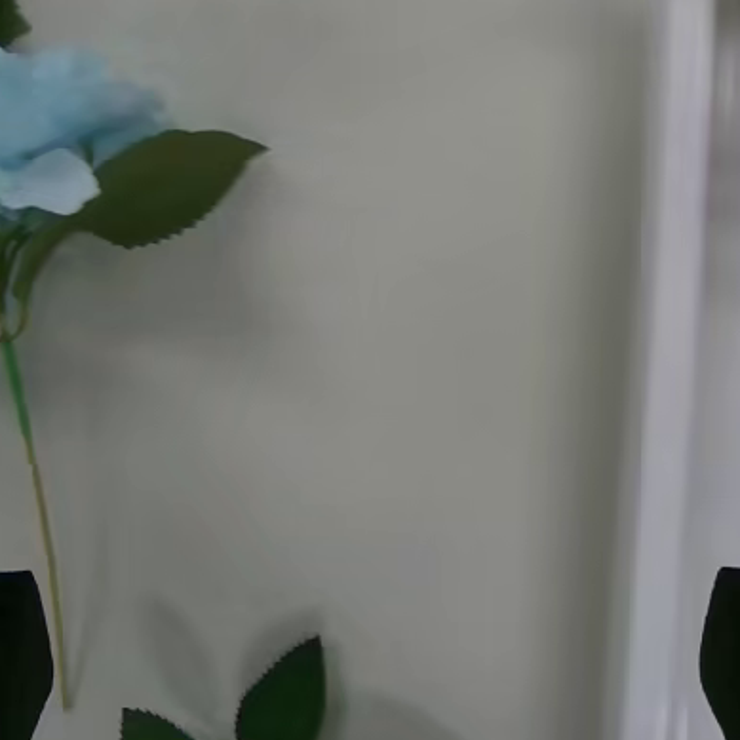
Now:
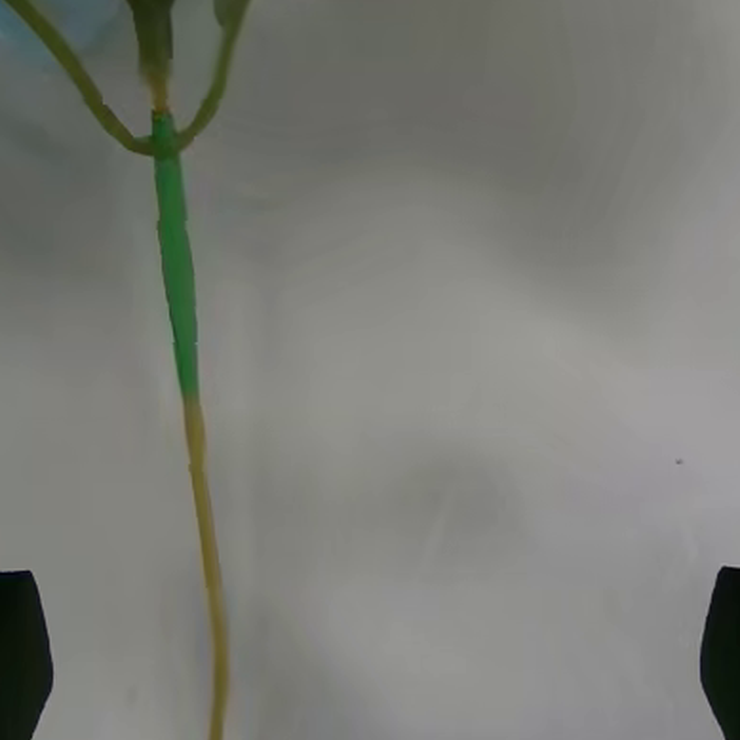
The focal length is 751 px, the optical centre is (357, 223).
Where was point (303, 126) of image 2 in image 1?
[122, 265]
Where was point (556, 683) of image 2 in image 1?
[272, 509]
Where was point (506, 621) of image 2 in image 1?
[243, 478]
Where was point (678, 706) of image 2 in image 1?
[327, 510]
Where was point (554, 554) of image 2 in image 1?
[254, 438]
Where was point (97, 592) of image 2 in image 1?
[79, 502]
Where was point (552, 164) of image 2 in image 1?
[211, 257]
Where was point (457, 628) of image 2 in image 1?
[224, 487]
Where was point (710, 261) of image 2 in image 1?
[279, 282]
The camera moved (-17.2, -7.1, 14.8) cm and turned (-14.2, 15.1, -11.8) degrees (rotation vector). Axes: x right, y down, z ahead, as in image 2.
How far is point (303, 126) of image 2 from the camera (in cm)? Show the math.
Match in image 1: (122, 265)
Lens distortion: small
With the camera's turn undone = (122, 265) rotated by (14.2, -15.1, 11.8) degrees = (-114, -10)
Parallax in x = -114 - 303 = -417 px
Pixels from centre = -114 - 357 = -471 px
Depth = (focal length * move right - pixels from centre * move ahead) / parallax = (751 * (-17.2) - (-471) * 14.8) / (-417) = (-12917.2 - (-6970.8)) / (-417) = -5946.4 / (-417) = 14.3 cm
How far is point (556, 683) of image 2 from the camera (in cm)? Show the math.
Match in image 1: (272, 509)
Lens distortion: too large to triangulate
Estimated depth ≈ 15.3 cm
